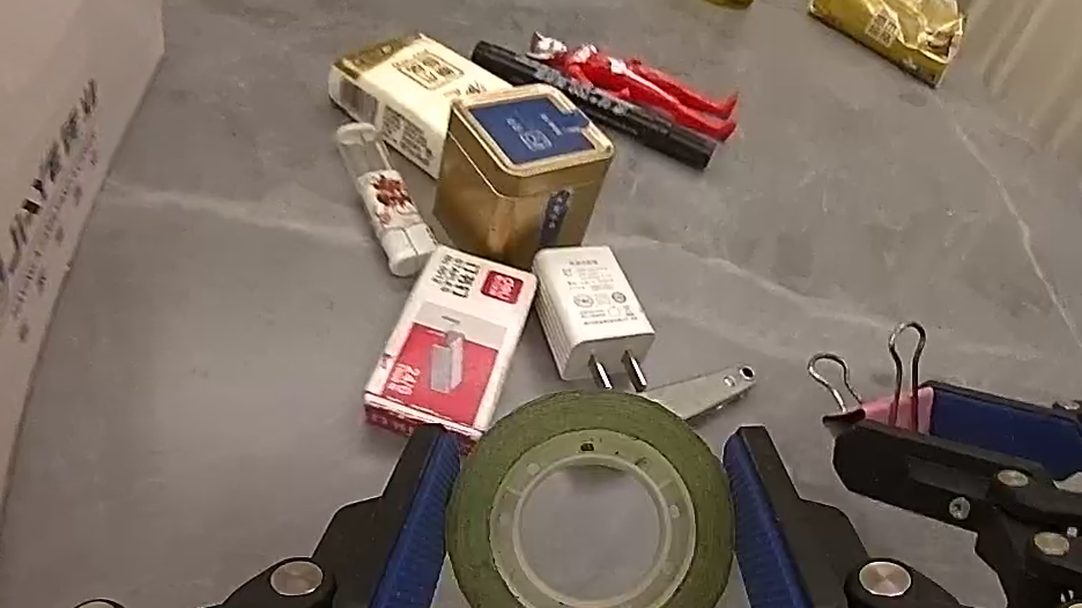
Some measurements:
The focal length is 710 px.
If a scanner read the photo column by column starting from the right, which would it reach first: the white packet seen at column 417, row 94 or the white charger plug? the white charger plug
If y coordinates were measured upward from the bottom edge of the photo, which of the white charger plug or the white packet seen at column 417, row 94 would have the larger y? the white packet
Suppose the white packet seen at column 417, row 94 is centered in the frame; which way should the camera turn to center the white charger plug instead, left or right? right
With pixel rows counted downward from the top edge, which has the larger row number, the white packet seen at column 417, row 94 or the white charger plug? the white charger plug
